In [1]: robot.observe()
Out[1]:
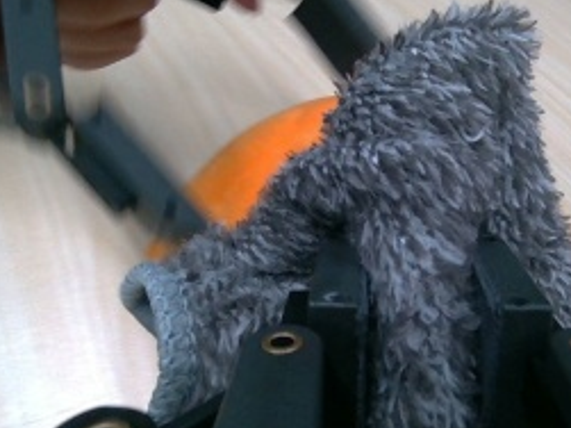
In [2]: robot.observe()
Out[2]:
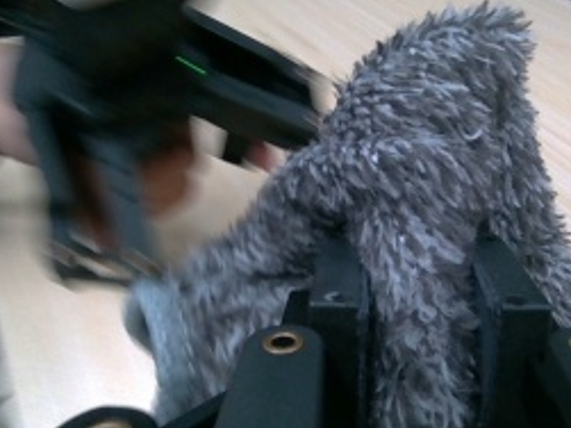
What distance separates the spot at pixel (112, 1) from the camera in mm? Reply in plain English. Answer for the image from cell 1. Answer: Depth: 166 mm.
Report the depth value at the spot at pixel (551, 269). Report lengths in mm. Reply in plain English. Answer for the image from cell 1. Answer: It's roughly 90 mm from the lens.
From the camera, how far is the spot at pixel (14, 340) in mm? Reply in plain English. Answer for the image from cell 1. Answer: The depth is 199 mm.
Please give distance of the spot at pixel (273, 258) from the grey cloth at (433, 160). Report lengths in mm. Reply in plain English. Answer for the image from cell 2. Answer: It comes to 35 mm.
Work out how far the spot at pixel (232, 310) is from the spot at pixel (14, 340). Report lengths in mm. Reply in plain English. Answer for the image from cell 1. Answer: I get 143 mm.
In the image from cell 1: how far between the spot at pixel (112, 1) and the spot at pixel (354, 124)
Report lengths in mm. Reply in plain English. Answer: Roughly 115 mm in a straight line.
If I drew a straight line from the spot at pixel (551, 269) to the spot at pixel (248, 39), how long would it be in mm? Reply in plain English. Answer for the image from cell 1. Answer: About 287 mm.
